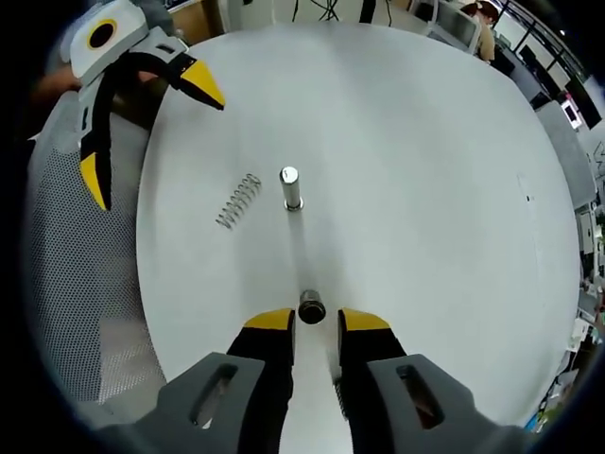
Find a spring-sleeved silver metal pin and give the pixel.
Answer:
(312, 305)

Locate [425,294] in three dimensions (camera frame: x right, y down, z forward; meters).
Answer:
(0.108, 0.066, 0.157)

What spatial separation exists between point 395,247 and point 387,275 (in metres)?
0.026

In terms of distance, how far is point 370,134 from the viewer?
0.637ft

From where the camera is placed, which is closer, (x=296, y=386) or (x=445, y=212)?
(x=296, y=386)

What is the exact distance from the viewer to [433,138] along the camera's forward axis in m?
0.199

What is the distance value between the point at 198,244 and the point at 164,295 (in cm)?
6.7

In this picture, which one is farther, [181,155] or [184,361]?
[181,155]

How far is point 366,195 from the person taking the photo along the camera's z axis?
177mm

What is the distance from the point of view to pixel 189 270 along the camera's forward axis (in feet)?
0.514

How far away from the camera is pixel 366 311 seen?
153mm

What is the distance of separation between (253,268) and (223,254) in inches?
1.18

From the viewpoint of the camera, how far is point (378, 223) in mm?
171

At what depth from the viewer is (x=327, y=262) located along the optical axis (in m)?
0.162

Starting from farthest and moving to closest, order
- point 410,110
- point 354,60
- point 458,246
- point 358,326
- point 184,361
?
1. point 354,60
2. point 410,110
3. point 458,246
4. point 184,361
5. point 358,326

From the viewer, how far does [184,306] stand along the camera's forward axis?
0.486ft

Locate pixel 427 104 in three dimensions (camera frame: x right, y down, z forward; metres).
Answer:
(0.169, -0.171, 0.215)

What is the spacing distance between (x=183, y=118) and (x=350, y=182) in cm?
22.6
